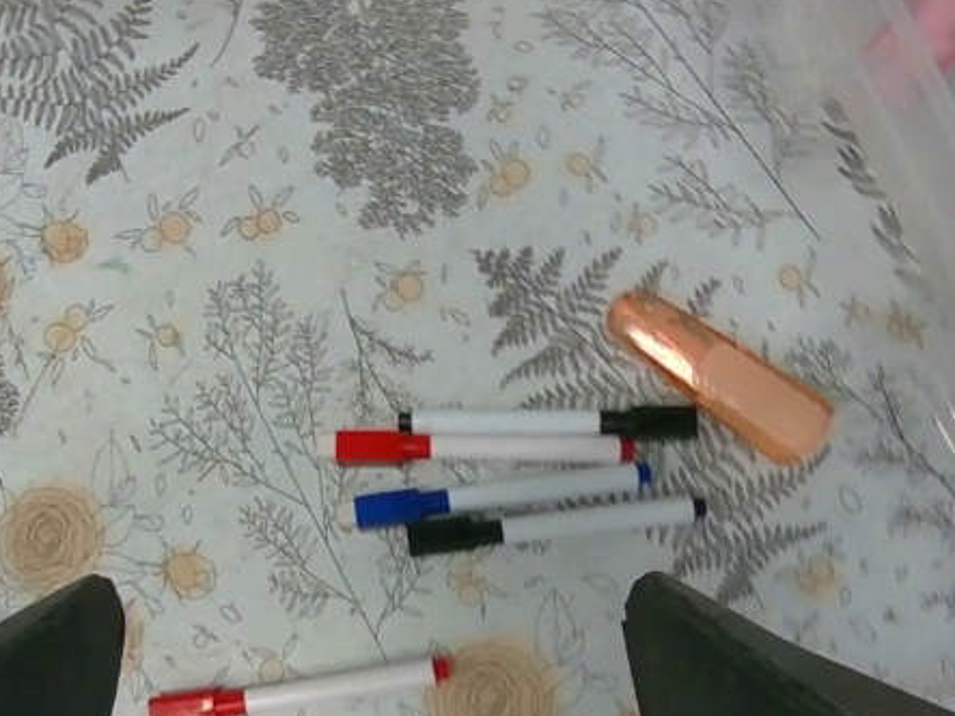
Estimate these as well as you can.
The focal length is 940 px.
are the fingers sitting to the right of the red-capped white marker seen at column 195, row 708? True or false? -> true
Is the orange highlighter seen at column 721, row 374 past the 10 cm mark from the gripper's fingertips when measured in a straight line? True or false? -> true
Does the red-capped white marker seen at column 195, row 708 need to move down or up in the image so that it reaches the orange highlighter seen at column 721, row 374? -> up
